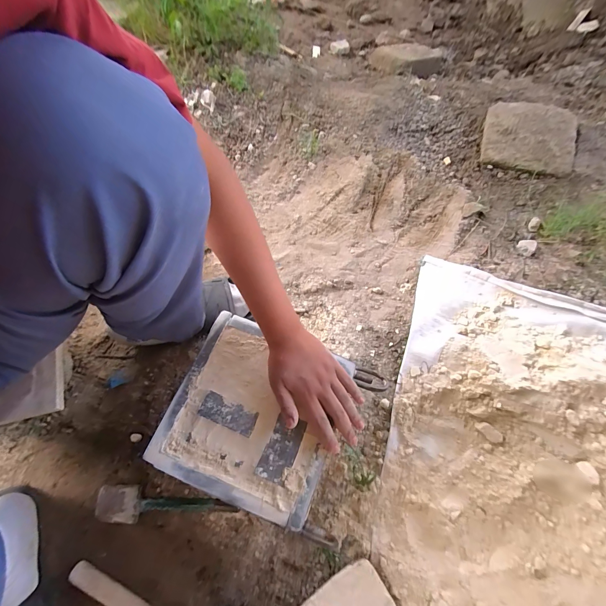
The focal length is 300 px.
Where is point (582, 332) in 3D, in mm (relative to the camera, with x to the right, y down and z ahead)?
(548, 57, 586)

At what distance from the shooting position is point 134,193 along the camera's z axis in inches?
6.80

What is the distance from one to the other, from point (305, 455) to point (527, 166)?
82.6 centimetres

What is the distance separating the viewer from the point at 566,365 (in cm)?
54.0

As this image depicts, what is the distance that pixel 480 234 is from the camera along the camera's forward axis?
692 millimetres

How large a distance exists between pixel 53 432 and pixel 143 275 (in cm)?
53.7

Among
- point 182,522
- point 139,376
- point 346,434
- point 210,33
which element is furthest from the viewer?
point 210,33

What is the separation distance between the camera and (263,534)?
49.5 centimetres

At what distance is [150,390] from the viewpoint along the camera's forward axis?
0.565m

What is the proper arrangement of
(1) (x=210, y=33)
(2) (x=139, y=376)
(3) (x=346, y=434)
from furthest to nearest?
(1) (x=210, y=33) → (2) (x=139, y=376) → (3) (x=346, y=434)

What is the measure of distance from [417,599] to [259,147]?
0.985m

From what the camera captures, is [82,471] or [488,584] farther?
[82,471]

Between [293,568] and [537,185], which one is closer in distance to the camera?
[293,568]

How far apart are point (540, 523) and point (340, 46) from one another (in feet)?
5.505

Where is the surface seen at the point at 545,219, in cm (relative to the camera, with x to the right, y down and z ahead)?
(56.8, -19.5, 70.1)

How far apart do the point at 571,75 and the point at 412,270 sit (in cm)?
94.8

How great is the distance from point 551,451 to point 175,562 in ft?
2.134

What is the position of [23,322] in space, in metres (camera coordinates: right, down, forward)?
(-0.248, 0.018, 0.265)

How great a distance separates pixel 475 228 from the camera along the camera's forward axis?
0.693 meters

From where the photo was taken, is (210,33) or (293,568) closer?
(293,568)

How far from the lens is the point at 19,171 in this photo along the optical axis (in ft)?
0.501

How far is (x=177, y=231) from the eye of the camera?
0.706ft

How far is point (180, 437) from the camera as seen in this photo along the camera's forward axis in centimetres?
43.4
